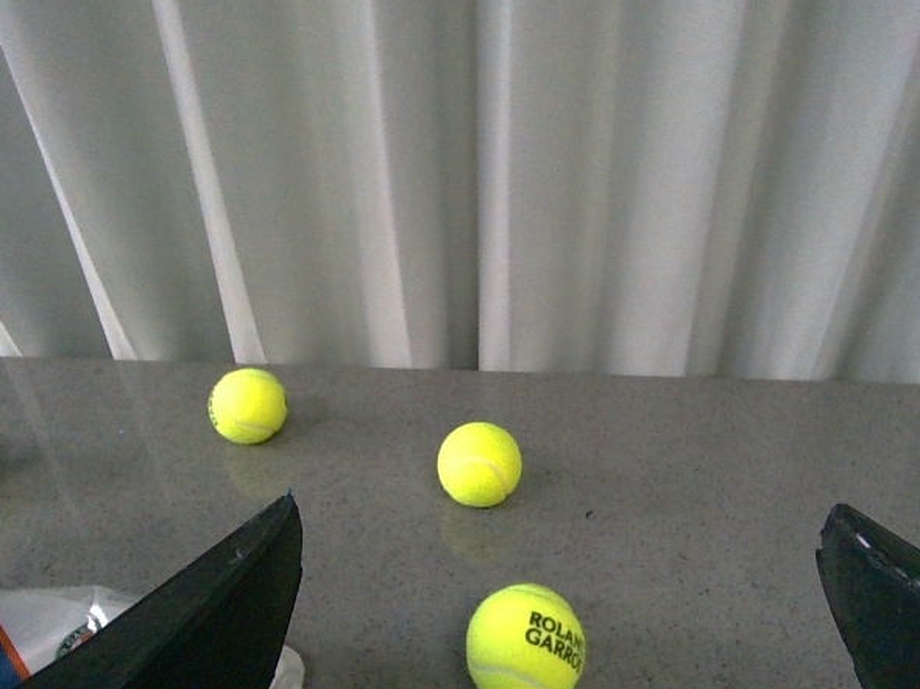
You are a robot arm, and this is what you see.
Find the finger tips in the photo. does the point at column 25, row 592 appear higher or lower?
Lower.
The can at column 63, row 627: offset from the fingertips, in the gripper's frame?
Left: 232 mm, then down: 198 mm, then forward: 132 mm.
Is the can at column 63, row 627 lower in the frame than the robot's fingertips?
Yes.
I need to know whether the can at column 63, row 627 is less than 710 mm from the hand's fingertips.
Yes.
